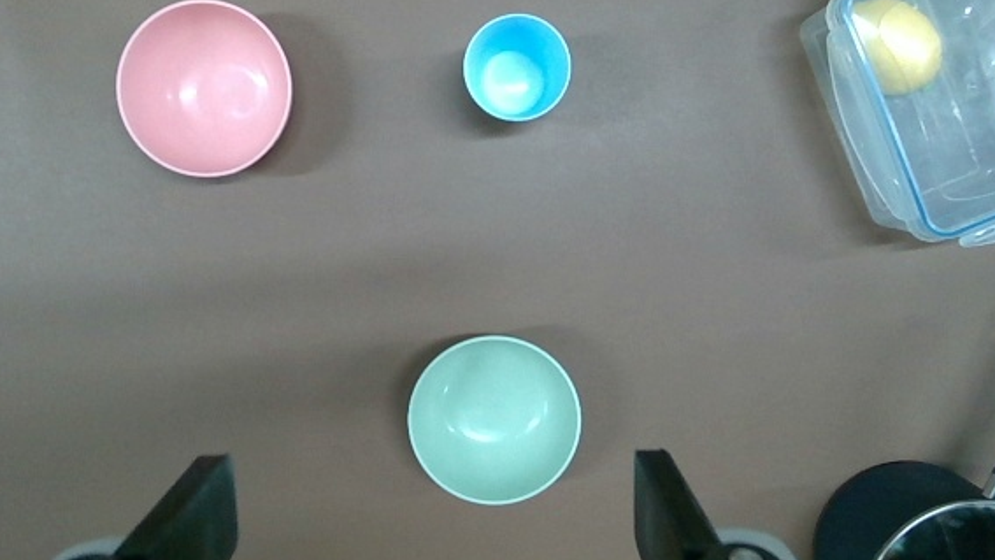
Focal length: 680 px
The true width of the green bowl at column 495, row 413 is 14.0 cm.
